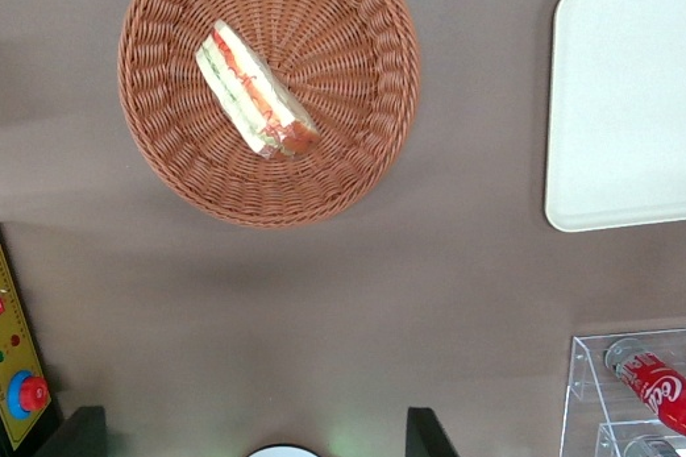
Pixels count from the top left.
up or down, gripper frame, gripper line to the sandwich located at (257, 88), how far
14.7 cm up.
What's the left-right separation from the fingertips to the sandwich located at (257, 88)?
2.3 cm left.
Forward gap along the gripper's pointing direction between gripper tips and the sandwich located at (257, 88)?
31.9 cm.
